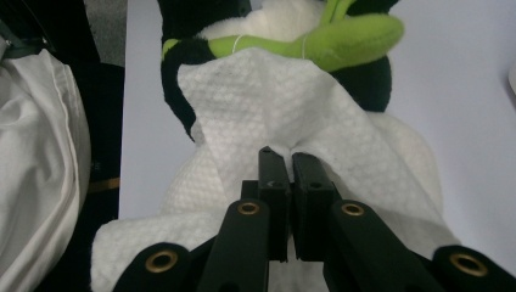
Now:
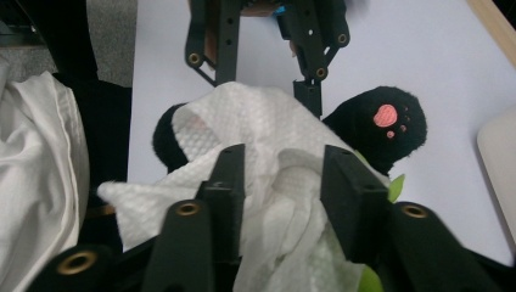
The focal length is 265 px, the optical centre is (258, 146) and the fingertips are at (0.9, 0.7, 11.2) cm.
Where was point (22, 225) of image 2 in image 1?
[19, 191]
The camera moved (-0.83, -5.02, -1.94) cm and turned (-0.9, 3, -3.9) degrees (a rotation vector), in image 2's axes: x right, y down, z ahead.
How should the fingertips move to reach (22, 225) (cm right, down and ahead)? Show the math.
Match in image 1: (19, 191)
Lens distortion: small
Without the rotation = (19, 191) rotated by (0.9, -3, 3.9) degrees = (-9, 171)
Parallax in y = 171 - 225 = -54 px
Pixels from centre = 171 - 146 = 25 px
Depth = (focal length * move down - pixels from centre * move ahead) / parallax = (265 * (-5.02) - 25 * (-1.94)) / (-54) = (-1330.3 - (-48.5)) / (-54) = -1281.8 / (-54) = 23.7 cm
Right of the camera ≈ -21.2 cm
Down from the camera ≈ 7.2 cm
From the fingertips = (right, down, depth) - fingertips = (-21.2, 7.2, 23.7) - (0.9, 0.7, 11.2) = (-22.1, 6.5, 12.5) cm
Between the fingers? no
